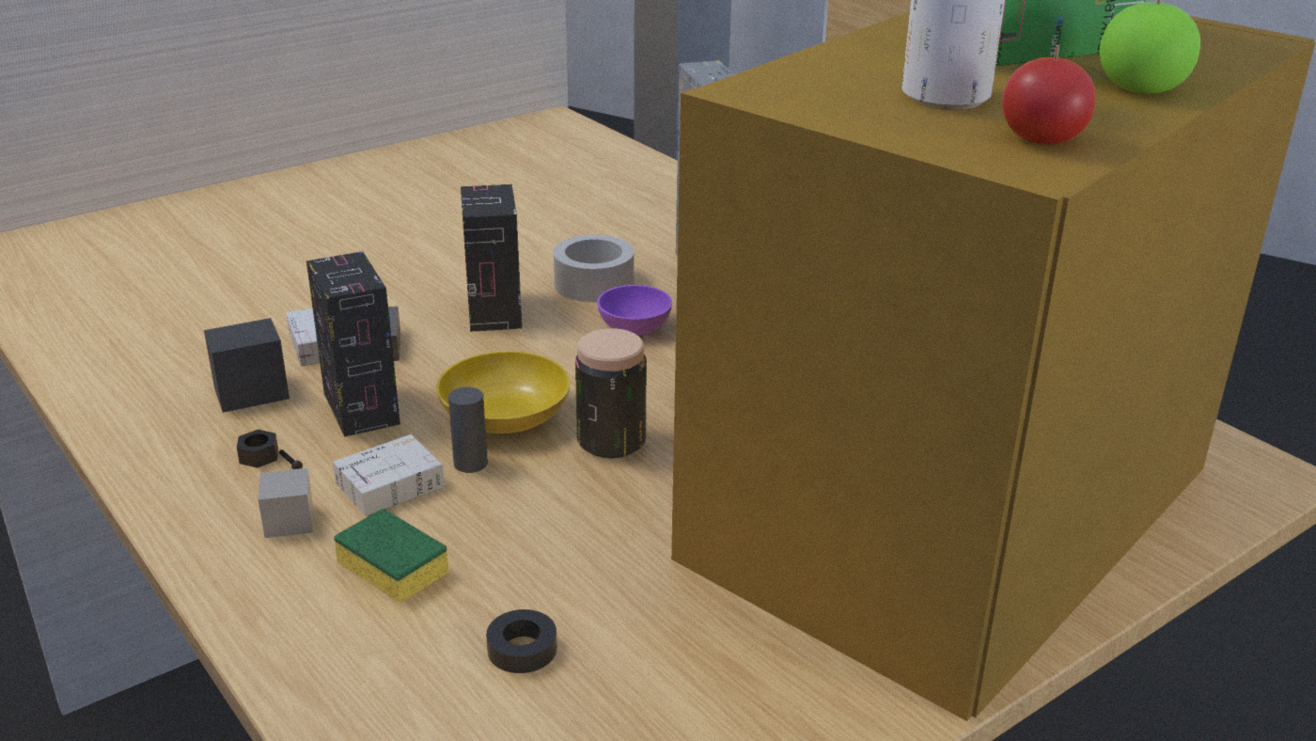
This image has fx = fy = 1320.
<question>Compute the depth of the box near x=388, y=474 in camera coordinates. Give it in m. Digits only.</question>
<answer>1.31</answer>
<question>So how far away from us is point x=29, y=591 in this picture, in m? Digits only.</question>
<answer>2.13</answer>
<question>From where this photo was taken, how far away is point x=524, y=358, in m? Digits only.</question>
<answer>1.51</answer>
<question>Find out if point x=622, y=299 is farther than 1 m from the camera</question>
<answer>yes</answer>
<question>Find the distance between the bowl near x=509, y=387 and the camera. Give it in m. Digits only.</question>
<answer>1.50</answer>
<question>If I'm looking through this camera, how far away is point x=810, y=564, in m? Digits only.</question>
<answer>1.12</answer>
